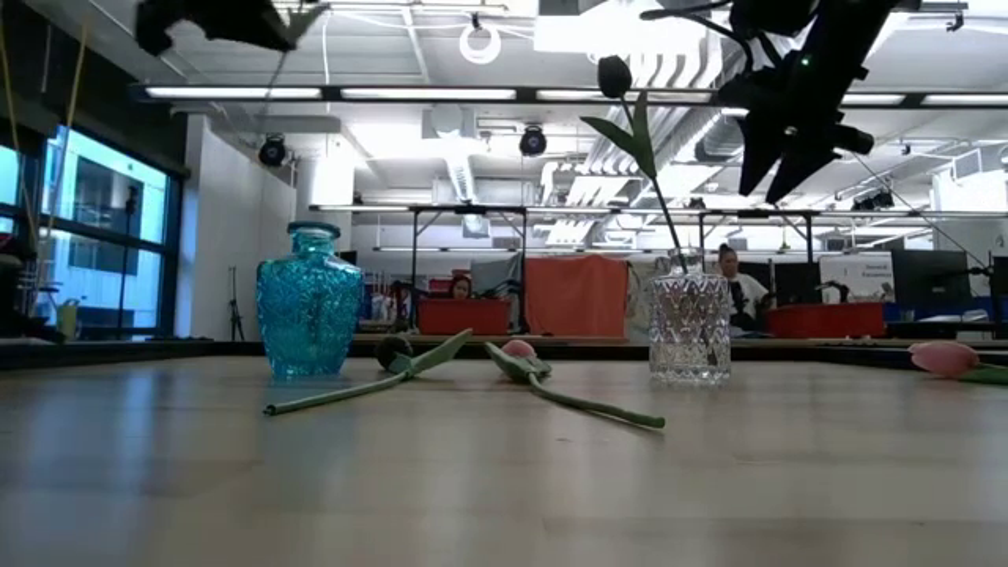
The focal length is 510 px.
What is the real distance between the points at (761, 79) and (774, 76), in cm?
1.3
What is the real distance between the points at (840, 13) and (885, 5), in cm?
3.6
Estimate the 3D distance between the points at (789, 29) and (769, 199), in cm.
17.1
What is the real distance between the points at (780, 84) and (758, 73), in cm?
2.6
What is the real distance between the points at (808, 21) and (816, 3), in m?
0.016
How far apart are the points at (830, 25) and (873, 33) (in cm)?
3.8
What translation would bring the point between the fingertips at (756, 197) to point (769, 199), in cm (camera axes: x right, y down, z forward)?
1.7, 0.1, 0.7
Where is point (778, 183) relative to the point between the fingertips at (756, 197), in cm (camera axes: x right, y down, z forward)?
2.4, -1.5, 0.0
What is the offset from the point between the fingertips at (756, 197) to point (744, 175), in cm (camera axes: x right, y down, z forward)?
-2.1, -2.1, -1.6
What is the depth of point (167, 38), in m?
0.453
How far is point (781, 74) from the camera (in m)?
0.522
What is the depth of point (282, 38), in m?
0.495
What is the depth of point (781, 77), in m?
0.523
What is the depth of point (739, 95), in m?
0.481
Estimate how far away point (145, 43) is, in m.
0.455
